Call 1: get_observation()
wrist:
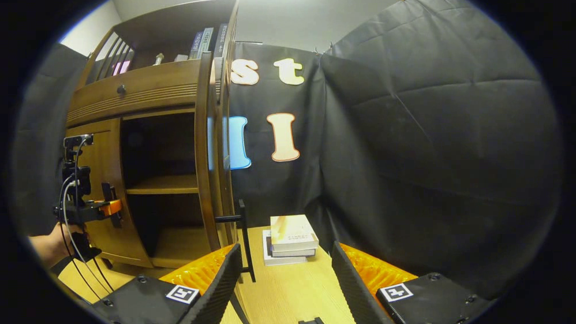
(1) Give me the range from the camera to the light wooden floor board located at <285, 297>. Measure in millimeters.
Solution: About 418 millimetres.
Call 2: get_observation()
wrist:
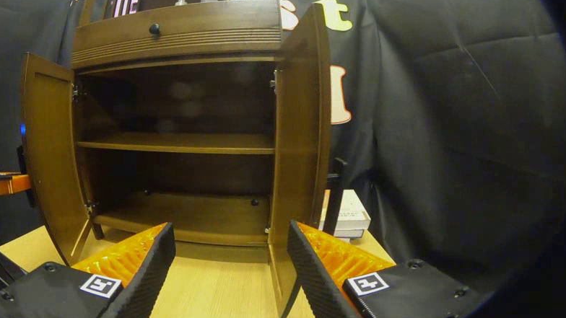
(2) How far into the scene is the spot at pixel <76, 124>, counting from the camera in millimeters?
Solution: About 412 millimetres.
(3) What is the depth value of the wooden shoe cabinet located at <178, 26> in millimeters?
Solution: About 383 millimetres.
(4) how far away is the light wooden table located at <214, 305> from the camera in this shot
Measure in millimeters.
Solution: About 397 millimetres.
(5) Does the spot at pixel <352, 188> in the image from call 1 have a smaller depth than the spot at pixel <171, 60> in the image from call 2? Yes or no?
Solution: No.
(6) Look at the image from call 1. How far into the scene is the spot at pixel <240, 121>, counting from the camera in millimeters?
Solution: About 937 millimetres.
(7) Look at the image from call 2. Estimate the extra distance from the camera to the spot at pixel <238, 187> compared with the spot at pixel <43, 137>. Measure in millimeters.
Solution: About 614 millimetres.
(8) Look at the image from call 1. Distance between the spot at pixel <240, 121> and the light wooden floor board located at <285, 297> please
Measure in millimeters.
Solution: About 911 millimetres.
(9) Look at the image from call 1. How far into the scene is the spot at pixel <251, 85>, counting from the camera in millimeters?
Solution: About 1019 millimetres.
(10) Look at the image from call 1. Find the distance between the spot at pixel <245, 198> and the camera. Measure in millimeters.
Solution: About 1005 millimetres.
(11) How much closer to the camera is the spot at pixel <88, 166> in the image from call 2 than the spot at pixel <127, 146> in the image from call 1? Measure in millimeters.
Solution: 79 millimetres.
